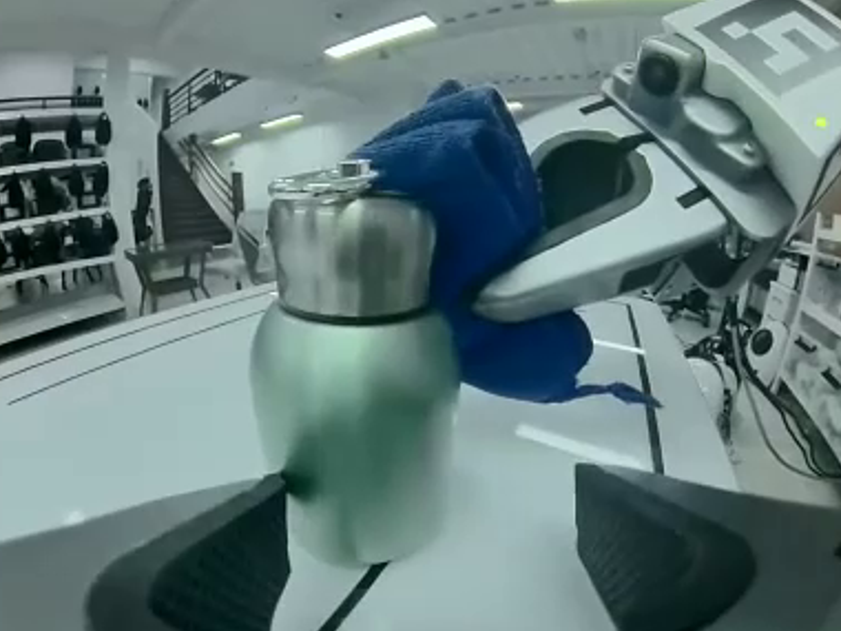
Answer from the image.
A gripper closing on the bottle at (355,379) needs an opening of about 6.3 centimetres.
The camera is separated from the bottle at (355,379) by 8.9 centimetres.
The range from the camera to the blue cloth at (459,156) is 10.2 centimetres.
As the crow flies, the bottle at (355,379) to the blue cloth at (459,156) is 7.6 centimetres.
